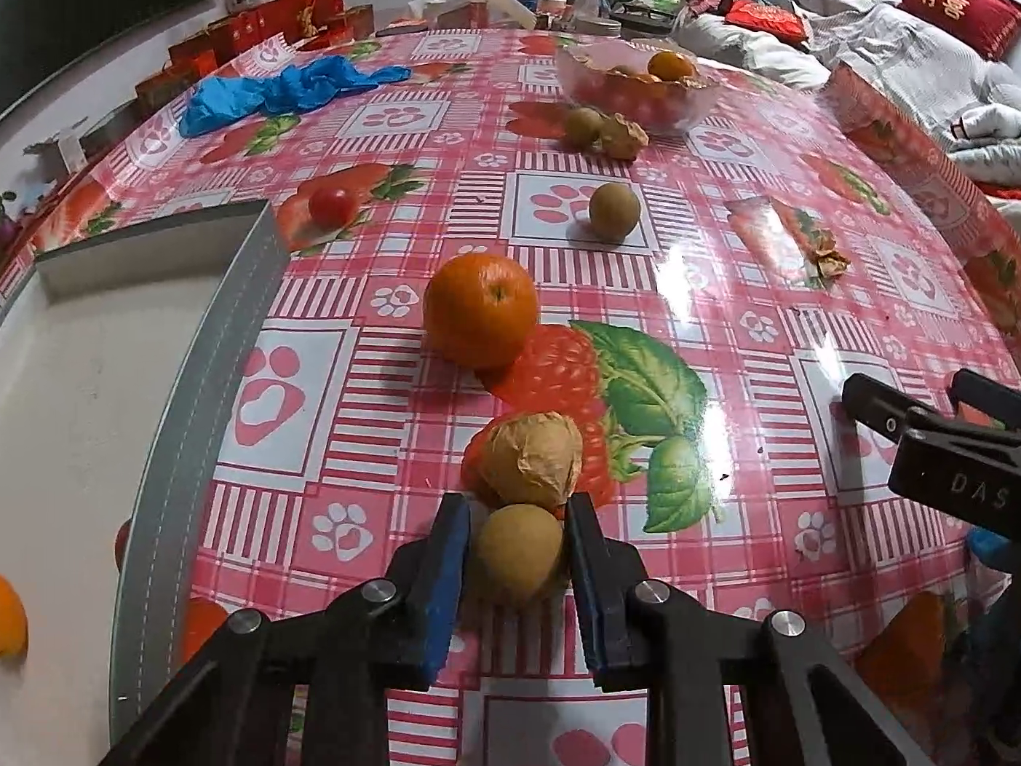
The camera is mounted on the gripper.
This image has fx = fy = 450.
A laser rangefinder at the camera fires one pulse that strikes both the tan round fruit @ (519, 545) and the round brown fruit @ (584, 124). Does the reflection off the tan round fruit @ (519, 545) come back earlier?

Yes

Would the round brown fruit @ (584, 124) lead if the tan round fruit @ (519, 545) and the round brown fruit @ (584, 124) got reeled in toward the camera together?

No

